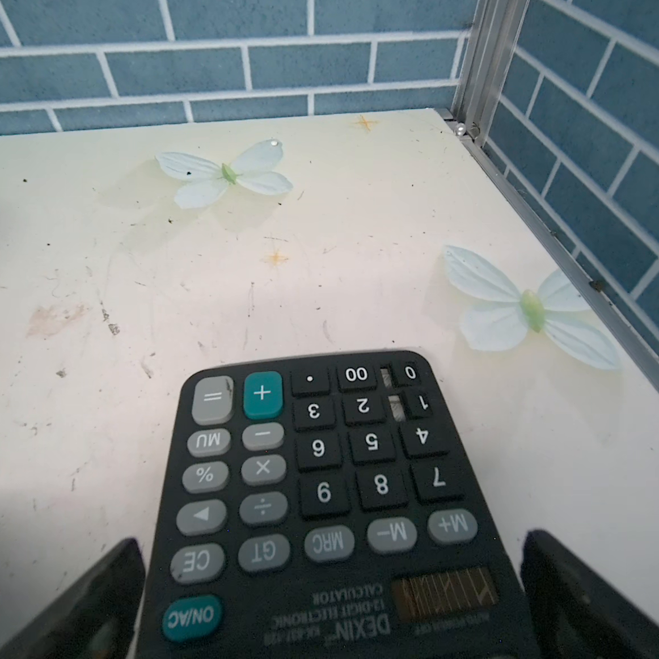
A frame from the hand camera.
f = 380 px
Q: Please find the distance between the calculator at (322,479) and the gripper's fingertips.
Options: 9.5 cm | 18.4 cm | 4.9 cm
A: 4.9 cm
